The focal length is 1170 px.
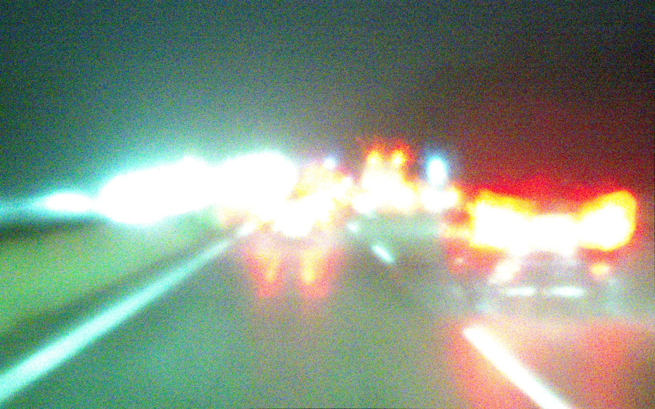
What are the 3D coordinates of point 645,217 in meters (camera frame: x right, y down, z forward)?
(3.52, 0.18, 12.85)

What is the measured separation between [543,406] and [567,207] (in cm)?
491

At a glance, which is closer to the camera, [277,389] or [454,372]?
[277,389]

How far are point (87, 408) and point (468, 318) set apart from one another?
6.37 m

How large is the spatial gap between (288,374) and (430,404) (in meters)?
1.73

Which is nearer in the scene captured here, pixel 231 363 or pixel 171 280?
pixel 231 363

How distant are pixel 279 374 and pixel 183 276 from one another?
10.4 metres

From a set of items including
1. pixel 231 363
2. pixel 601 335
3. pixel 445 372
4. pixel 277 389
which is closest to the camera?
pixel 277 389

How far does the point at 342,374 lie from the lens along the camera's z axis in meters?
9.58

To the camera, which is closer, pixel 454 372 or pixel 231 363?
pixel 454 372

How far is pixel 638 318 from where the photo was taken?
1309 centimetres

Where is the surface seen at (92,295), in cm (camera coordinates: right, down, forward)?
(-316, 129, 1585)

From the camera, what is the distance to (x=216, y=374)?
9.76m

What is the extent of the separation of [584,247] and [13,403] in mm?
6968

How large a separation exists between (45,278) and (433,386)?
668cm

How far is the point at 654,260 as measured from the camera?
13.0m

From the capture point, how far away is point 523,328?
12.9 m

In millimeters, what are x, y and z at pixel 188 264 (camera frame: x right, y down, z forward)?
(-2504, 1168, 21345)

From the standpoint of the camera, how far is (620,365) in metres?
10.1

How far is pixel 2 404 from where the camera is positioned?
27.4ft

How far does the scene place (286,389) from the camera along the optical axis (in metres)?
8.90

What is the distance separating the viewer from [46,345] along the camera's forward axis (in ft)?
36.5

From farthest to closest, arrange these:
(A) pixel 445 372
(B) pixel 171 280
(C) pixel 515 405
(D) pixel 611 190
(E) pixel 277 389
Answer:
(B) pixel 171 280 → (D) pixel 611 190 → (A) pixel 445 372 → (E) pixel 277 389 → (C) pixel 515 405
